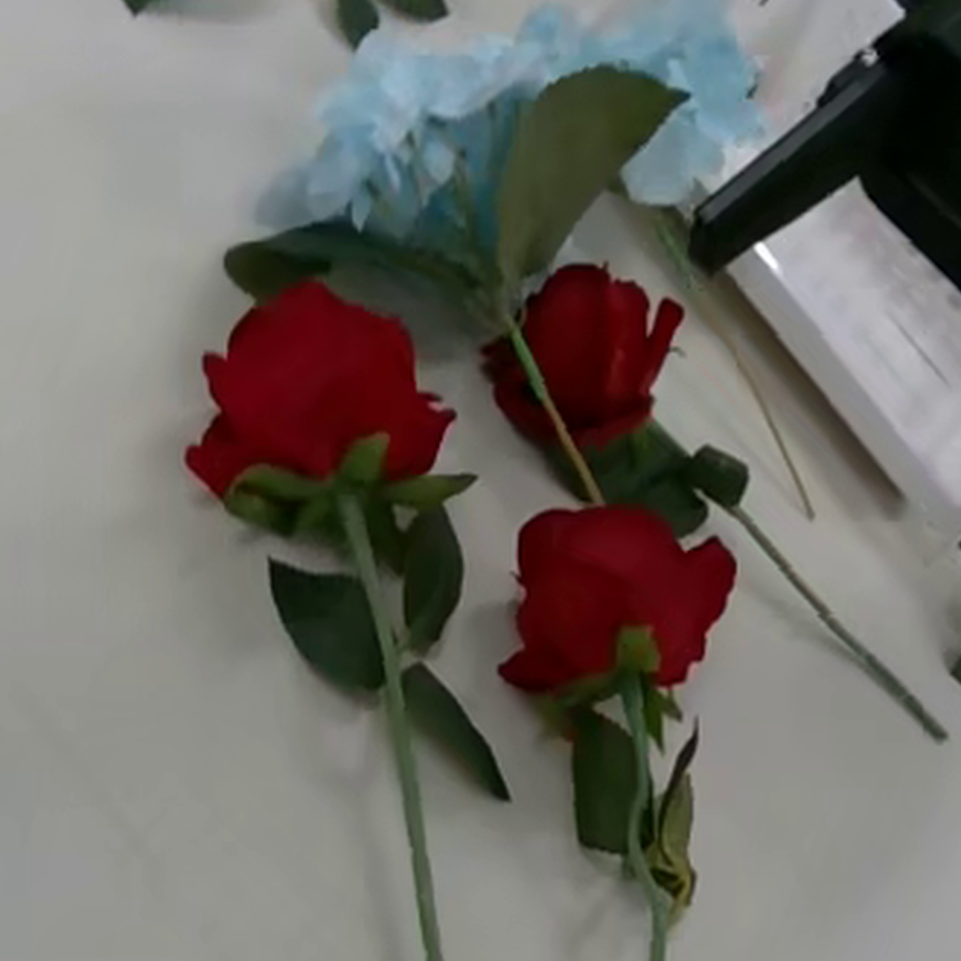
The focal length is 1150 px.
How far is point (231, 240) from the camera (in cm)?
45.1
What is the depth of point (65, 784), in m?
0.314
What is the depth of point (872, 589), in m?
0.623
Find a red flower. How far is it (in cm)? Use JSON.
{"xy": [578, 586], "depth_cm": 39.8}
